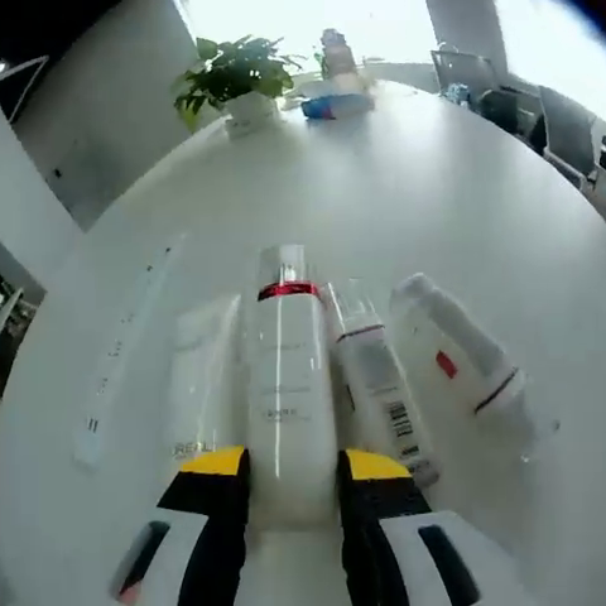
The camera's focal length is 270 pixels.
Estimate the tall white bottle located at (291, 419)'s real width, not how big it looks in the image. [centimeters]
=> Around 3.4 centimeters across.
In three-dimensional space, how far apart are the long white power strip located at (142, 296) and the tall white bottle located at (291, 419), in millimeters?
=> Just about 260 millimeters.
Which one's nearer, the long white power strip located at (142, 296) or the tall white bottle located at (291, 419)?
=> That's the tall white bottle.
